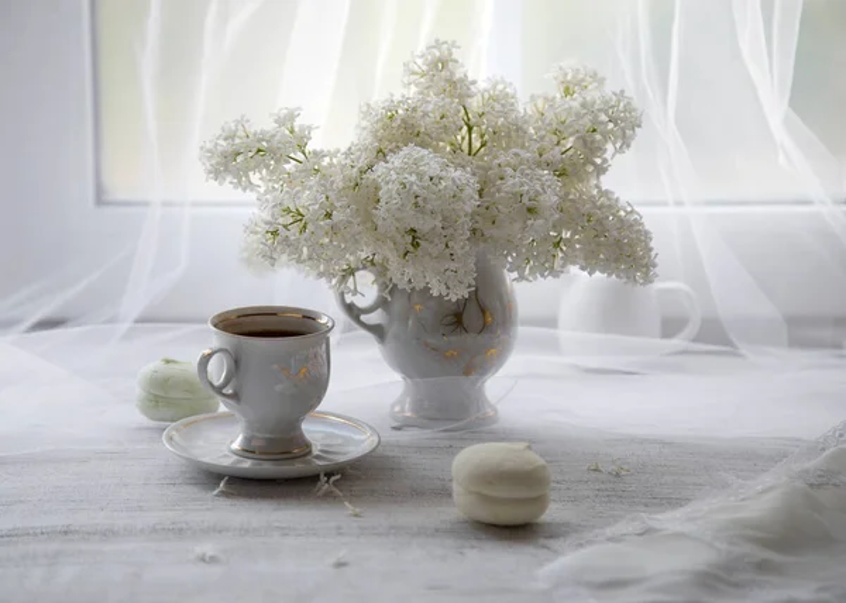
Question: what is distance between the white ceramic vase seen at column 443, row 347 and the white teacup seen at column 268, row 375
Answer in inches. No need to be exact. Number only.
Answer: 6

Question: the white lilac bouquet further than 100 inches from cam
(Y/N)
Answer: N.

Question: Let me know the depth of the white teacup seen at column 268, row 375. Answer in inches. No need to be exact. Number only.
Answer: 43

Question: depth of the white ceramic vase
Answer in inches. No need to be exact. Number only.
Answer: 47

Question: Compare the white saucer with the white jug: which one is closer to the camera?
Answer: white saucer

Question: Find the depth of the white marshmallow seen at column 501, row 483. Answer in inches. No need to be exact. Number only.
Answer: 41

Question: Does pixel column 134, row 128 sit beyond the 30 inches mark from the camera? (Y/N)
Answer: Y.

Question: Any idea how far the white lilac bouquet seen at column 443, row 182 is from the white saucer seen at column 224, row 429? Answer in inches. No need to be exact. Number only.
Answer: 10

